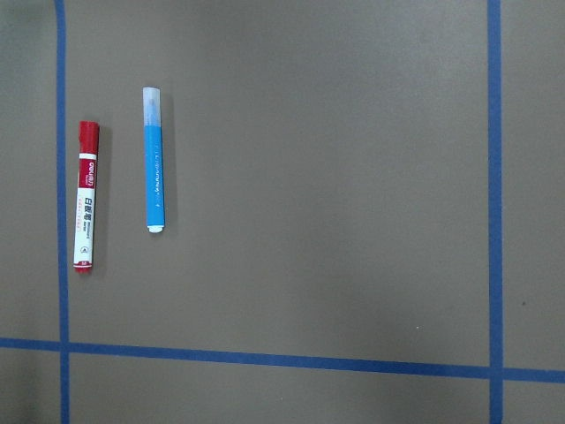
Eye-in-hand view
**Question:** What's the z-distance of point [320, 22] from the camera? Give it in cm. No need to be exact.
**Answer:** ~36 cm

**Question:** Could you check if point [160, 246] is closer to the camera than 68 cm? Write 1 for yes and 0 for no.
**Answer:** 1

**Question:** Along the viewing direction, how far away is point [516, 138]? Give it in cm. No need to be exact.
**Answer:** ~33 cm

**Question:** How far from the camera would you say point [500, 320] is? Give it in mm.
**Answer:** ~329 mm

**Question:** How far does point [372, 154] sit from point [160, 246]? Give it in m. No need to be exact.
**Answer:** ~0.21 m

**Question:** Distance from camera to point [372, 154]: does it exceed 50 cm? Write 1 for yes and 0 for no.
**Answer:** 0

